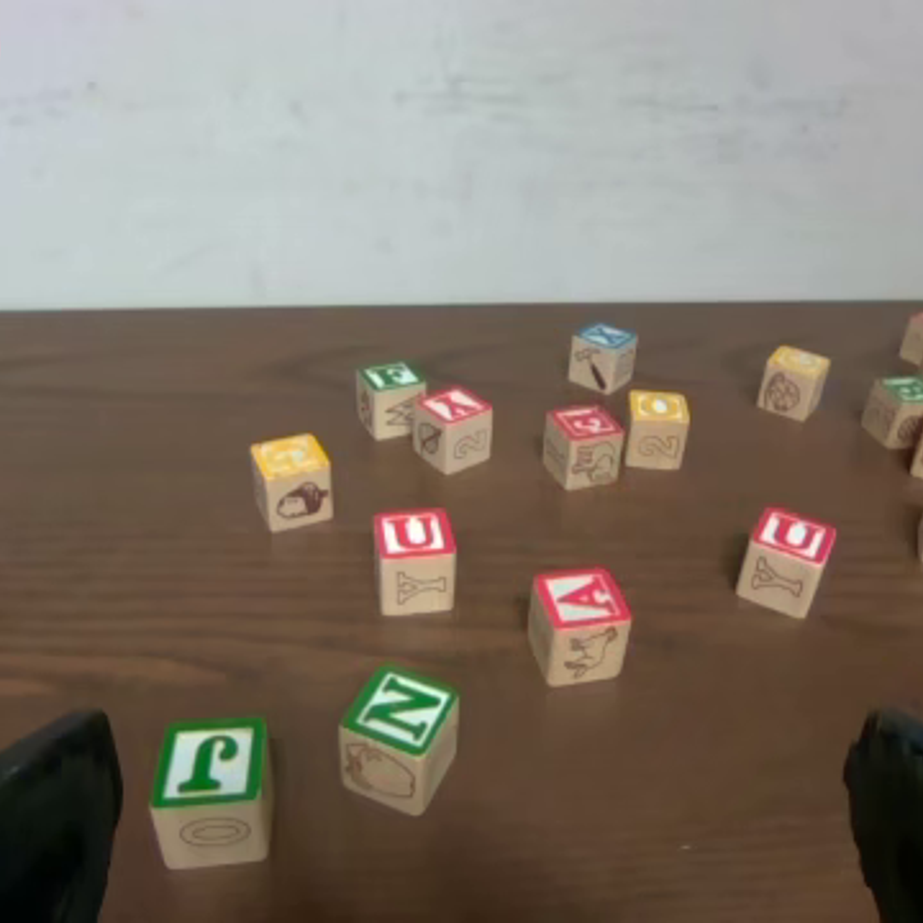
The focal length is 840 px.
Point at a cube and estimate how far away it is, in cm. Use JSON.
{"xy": [578, 603], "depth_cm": 30.6}
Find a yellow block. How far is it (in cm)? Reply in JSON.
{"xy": [293, 457], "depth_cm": 37.7}
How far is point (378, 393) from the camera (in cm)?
43.7
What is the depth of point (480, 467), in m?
0.433
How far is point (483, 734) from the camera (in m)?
0.292
